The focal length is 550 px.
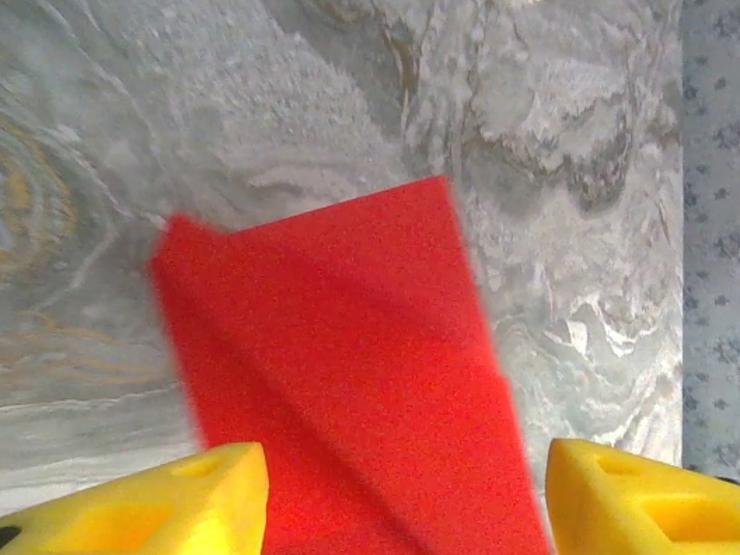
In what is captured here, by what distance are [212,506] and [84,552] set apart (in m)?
0.015

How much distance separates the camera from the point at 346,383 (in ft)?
0.497

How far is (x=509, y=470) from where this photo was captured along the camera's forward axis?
16.3cm

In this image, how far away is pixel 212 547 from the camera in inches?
2.81

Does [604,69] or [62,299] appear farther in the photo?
[604,69]

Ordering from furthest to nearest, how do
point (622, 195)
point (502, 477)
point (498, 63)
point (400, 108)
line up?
point (622, 195) > point (498, 63) > point (400, 108) > point (502, 477)

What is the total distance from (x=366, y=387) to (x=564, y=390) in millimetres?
242

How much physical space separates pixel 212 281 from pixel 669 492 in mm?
115

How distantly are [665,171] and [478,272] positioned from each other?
29.6 centimetres

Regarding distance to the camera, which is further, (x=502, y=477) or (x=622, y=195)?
(x=622, y=195)

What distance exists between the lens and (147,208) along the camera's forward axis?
0.540 feet

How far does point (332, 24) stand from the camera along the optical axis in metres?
0.209

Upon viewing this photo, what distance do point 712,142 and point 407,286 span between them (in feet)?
1.783

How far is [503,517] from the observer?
0.546 feet

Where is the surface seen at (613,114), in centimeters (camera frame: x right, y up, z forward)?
(17.8, 12.0, 39.1)

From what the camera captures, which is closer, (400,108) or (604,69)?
(400,108)

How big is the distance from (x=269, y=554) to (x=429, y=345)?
80 mm

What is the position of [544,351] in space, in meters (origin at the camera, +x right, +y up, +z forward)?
(0.107, -0.045, 0.334)

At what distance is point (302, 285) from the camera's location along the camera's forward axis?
0.148m

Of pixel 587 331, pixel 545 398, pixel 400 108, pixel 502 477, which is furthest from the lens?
pixel 587 331

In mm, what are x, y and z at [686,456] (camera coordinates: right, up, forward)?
(366, -207, 618)

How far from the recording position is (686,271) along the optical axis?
58.6 centimetres

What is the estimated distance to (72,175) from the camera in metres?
0.150
